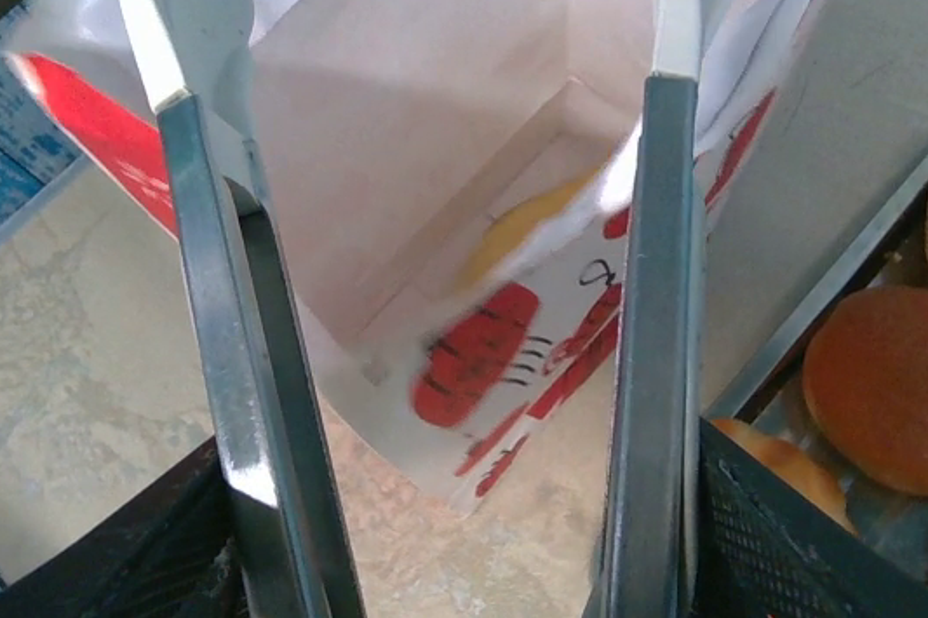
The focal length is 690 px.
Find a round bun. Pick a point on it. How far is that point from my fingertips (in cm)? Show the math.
Where the fingertips would meet: pixel (465, 453), depth ≈ 9.6 cm
Round bun: pixel (904, 368), depth ≈ 29.8 cm
Forward = object depth − fingertip depth = 29.8 − 9.6 = 20.2 cm
Right of the fingertips ≈ 19.7 cm
Down from the fingertips ≈ 3.2 cm
Distance = √(forward² + right² + down²) = √(20.2² + 19.7² + 3.2²) = 28.4 cm
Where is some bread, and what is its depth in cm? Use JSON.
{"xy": [789, 463], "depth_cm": 30.1}
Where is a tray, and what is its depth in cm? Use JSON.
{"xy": [897, 524], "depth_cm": 31.0}
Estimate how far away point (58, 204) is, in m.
0.47
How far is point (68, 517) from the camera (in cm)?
36.8
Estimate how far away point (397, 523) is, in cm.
34.3
